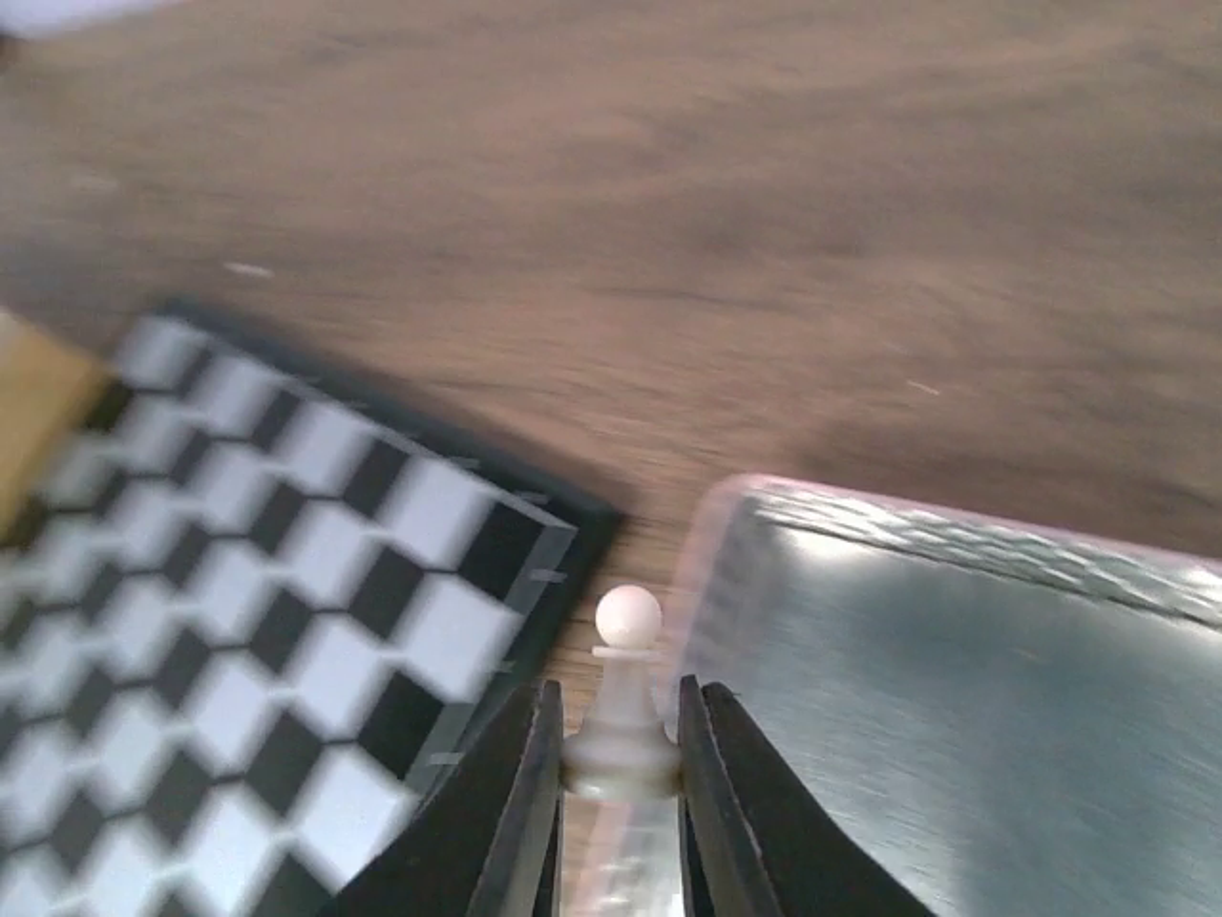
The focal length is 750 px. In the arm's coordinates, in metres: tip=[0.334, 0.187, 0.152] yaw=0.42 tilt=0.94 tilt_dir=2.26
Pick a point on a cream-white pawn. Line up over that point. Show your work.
Cream-white pawn: pixel (621, 755)
Going straight down, the gripper lands at: (619, 727)
Offset right in the image ≈ 0.002 m
Offset up in the image ≈ -0.004 m
Image right, in the arm's axes = (cos(yaw), sin(yaw)) = (cos(0.42), sin(0.42)) = (0.913, 0.408)
Image up, in the arm's axes = (-sin(yaw), cos(yaw)) = (-0.408, 0.913)
Move = offset right · image right + offset up · image up = 0.002 · (0.913, 0.408) + (-0.004) · (-0.408, 0.913) = (0.003, -0.003) m
Target = tip + move = (0.334, 0.187) + (0.003, -0.003) = (0.337, 0.184) m
Distance to move = √(0.003² + (-0.003)²) = 0.004 m
Lined up before moving (within 0.02 m)? 0.004 < 0.02, so yes
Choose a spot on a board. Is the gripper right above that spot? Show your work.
Board: pixel (277, 574)
Going straight down, the gripper lands at: (619, 727)
Offset right in the image ≈ -0.176 m
Offset up in the image ≈ 0.071 m
Image right, in the arm's axes = (cos(yaw), sin(yaw)) = (cos(0.42), sin(0.42)) = (0.913, 0.408)
Image up, in the arm's axes = (-sin(yaw), cos(yaw)) = (-0.408, 0.913)
Move = offset right · image right + offset up · image up = -0.176 · (0.913, 0.408) + 0.071 · (-0.408, 0.913) = (-0.190, -0.007) m
Target = tip + move = (0.334, 0.187) + (-0.190, -0.007) = (0.144, 0.180) m
Distance to move = √((-0.190)² + (-0.007)²) = 0.190 m
Lined up (within 0.02 m)? 0.190 ≥ 0.02, so no
